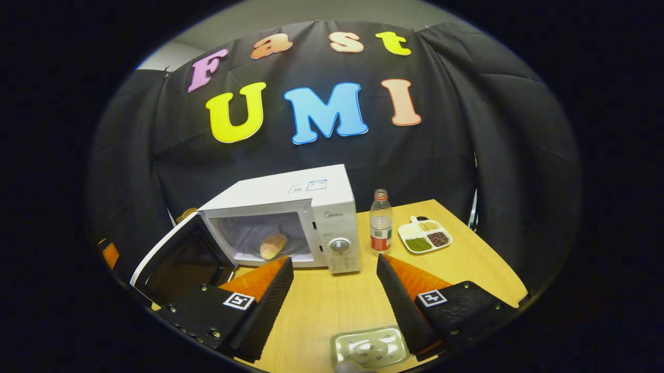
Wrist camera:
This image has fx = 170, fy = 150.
| camera range to pixel 386,242 | 40 cm. |
| point-to-point distance pixel 268,248–pixel 368,169 | 57 cm. |
| pixel 238,206 depth (from camera) | 33 cm. |
| pixel 268,248 distance from viewpoint | 42 cm. |
